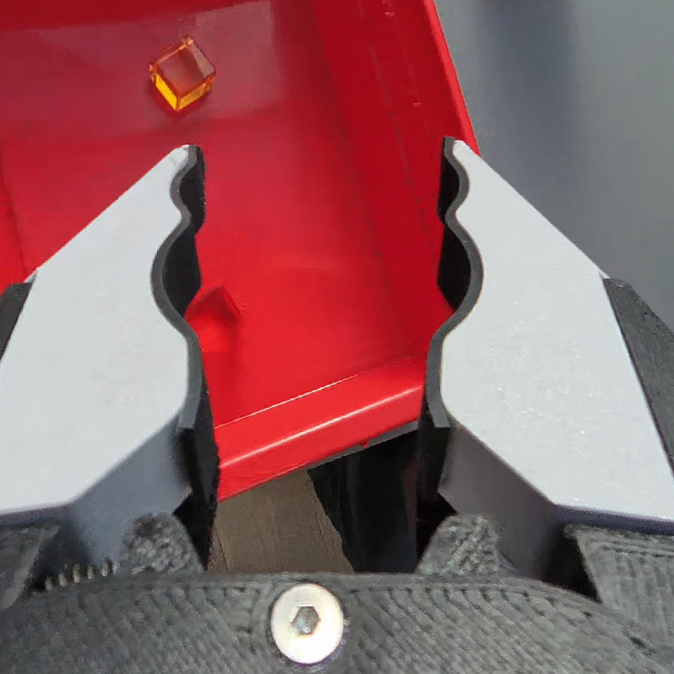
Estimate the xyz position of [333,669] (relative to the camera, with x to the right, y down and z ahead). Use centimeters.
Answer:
(0.0, 2.5, 5.5)

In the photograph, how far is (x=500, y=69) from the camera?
37.3cm

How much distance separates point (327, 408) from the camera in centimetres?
31.3

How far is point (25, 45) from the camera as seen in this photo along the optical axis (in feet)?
0.93

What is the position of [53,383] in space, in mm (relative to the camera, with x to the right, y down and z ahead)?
(-36, 5, 79)

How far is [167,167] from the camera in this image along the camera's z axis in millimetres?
116

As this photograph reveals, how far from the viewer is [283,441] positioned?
293mm

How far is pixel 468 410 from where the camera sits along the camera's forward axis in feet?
0.25

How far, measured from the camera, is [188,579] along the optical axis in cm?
5.9

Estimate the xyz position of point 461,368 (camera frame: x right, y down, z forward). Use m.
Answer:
(0.016, 0.003, 0.081)

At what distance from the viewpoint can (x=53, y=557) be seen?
0.07 m

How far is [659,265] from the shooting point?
419 mm
